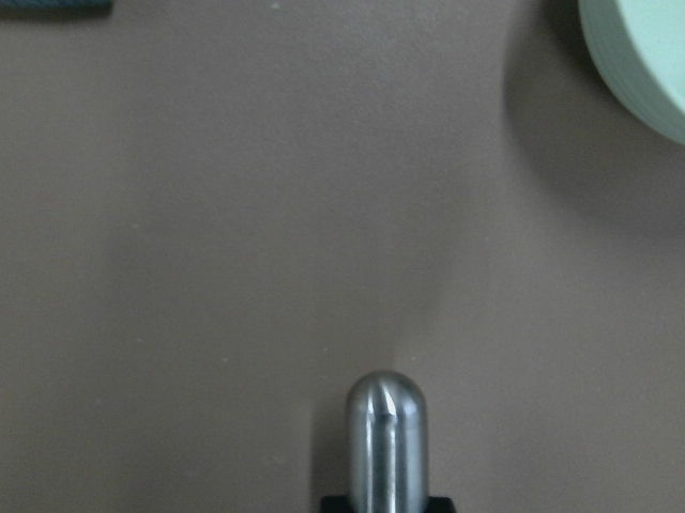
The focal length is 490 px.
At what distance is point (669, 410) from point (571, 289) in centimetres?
7.0

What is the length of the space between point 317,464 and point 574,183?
0.157 metres

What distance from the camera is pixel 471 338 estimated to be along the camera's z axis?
8.04 inches

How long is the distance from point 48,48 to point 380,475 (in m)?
0.196

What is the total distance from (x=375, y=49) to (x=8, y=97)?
5.64 inches

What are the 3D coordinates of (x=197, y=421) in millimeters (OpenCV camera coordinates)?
(-59, 68, 200)

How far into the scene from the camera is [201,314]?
0.650ft

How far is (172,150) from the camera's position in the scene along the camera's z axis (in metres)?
0.194

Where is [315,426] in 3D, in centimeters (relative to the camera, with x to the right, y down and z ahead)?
(-1.2, 7.1, 20.3)

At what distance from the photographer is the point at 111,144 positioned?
19.2 centimetres

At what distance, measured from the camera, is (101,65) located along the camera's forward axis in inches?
7.51

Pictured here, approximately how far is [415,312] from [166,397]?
106 millimetres

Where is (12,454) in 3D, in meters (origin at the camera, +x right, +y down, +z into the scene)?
(-0.132, 0.080, 0.196)

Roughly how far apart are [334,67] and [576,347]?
152 millimetres

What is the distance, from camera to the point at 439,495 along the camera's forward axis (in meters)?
0.205

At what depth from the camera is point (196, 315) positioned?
19.8 cm

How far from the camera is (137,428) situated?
199 millimetres

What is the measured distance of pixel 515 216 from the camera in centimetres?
20.4
